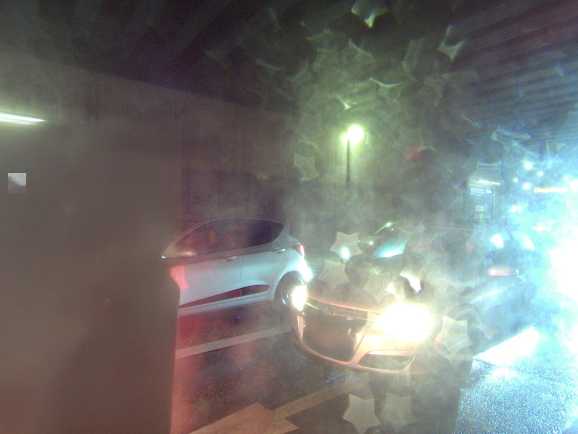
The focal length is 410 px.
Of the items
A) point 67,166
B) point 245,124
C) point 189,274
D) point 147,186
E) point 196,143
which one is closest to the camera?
point 189,274

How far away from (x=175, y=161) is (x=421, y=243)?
8.28 metres

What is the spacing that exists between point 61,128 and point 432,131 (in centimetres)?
1640

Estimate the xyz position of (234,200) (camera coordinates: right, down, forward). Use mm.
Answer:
(-1720, -503, 13071)

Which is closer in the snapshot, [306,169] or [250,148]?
[250,148]

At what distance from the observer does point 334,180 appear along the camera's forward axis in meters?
16.0

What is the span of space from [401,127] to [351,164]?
155 inches

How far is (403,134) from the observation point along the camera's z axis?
20156 millimetres

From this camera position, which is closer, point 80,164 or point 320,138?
point 80,164

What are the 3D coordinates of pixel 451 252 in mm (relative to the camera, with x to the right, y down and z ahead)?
(2151, 452, 5341)

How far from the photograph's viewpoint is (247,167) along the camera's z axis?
13354 millimetres

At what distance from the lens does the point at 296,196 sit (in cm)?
1472

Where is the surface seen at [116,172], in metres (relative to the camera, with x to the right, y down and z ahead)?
(-4.46, -1.11, 10.70)

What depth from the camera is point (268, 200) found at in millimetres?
13970

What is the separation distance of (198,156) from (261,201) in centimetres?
265

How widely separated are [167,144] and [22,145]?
135 inches

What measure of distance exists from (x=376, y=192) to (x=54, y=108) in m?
12.5

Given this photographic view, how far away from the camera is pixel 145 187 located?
36.7ft

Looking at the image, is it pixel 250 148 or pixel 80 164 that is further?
pixel 250 148

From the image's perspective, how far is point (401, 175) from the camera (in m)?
19.1

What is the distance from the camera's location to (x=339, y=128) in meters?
16.2

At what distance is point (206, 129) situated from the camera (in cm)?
1235

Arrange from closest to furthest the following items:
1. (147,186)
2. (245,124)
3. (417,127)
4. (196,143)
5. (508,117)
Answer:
(147,186), (196,143), (245,124), (508,117), (417,127)
